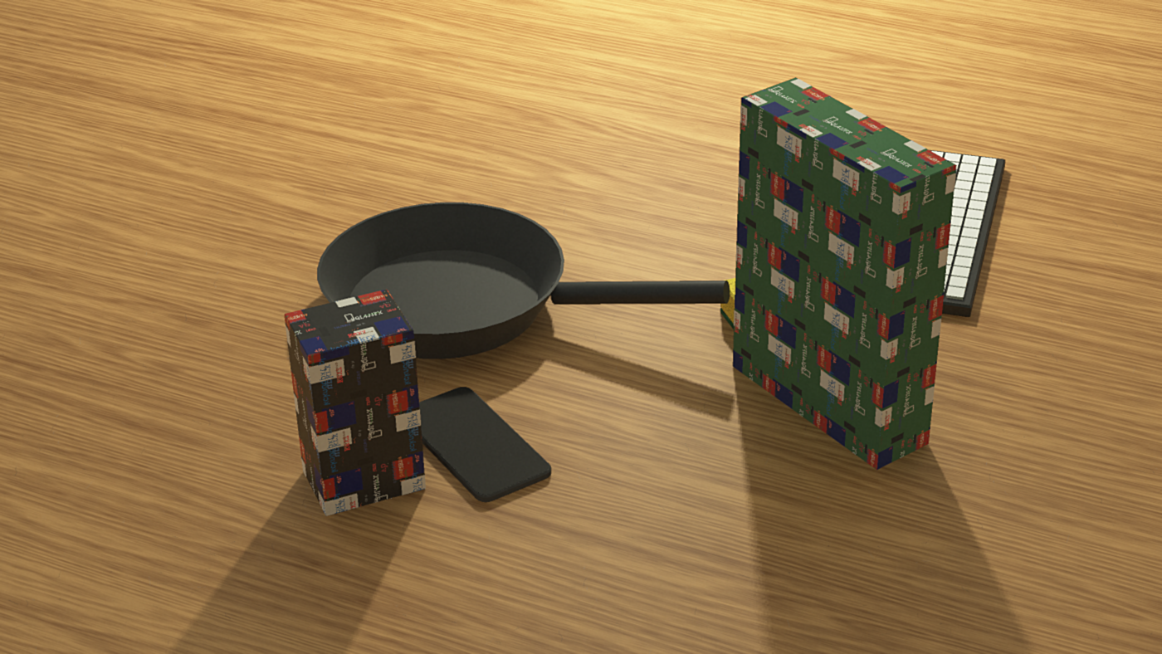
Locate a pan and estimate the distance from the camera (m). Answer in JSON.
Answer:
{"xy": [474, 275], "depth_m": 1.989}

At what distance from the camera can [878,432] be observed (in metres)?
1.701

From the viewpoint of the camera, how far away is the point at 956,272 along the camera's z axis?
1.953 metres

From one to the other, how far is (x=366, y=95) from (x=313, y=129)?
0.099 metres

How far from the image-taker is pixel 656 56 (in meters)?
2.398

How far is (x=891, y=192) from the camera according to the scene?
5.169 feet

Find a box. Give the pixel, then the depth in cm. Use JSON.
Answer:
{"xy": [840, 268], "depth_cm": 166.6}

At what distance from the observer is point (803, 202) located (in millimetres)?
1677

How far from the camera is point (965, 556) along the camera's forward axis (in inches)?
64.05

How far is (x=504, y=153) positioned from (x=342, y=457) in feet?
2.082

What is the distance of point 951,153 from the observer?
2.151m

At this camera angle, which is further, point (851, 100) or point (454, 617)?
point (851, 100)

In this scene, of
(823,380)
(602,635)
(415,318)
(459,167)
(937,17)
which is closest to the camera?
(602,635)

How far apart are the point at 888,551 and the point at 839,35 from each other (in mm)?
971

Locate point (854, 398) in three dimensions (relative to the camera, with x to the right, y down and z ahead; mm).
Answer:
(236, 62, 1713)

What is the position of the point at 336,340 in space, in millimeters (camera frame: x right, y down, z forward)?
(-198, 11, 1608)

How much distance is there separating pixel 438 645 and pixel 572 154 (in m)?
0.789

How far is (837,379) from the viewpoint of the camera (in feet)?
5.655
